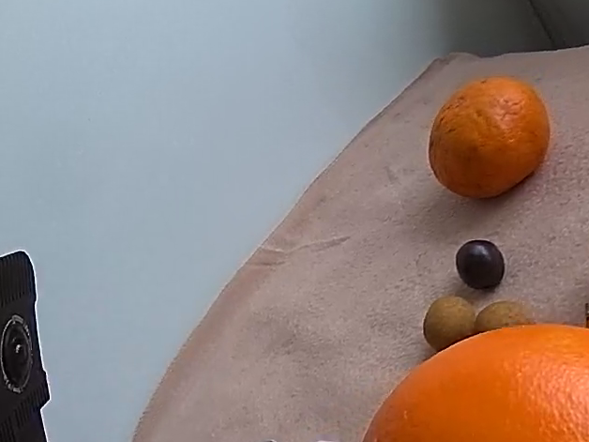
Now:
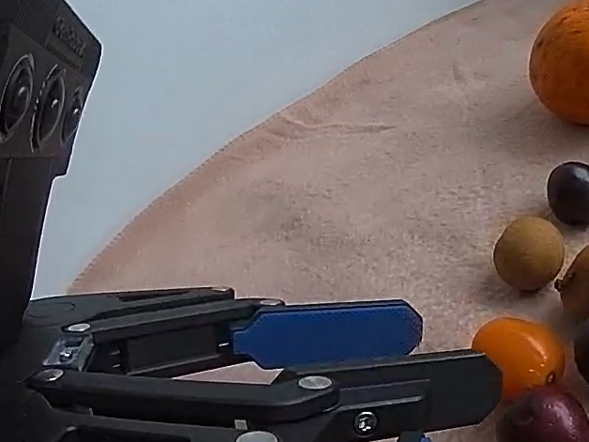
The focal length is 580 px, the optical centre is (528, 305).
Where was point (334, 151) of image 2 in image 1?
[309, 270]
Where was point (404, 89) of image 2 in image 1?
[352, 200]
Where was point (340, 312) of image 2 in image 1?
moved
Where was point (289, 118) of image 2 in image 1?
[270, 249]
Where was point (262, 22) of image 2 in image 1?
[223, 179]
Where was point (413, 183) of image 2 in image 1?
[368, 284]
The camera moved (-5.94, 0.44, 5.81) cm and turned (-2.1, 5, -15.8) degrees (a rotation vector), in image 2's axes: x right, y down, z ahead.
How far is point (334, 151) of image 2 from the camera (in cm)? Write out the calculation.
In image 1: (309, 270)
Lens distortion: too large to triangulate
Depth ≈ 30.2 cm
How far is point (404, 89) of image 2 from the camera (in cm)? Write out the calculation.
In image 1: (352, 200)
Lens distortion: too large to triangulate
Depth ≈ 33.5 cm
